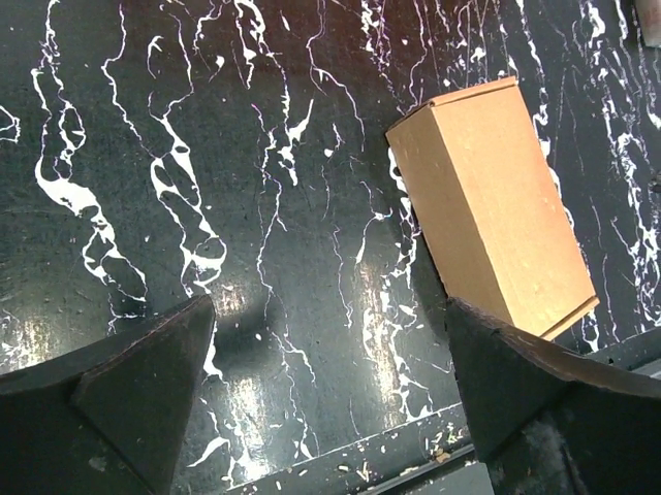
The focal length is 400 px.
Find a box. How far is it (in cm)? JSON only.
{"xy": [488, 205], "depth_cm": 26.9}
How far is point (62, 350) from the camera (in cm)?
20.1
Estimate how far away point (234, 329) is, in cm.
23.9
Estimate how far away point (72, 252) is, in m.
0.21
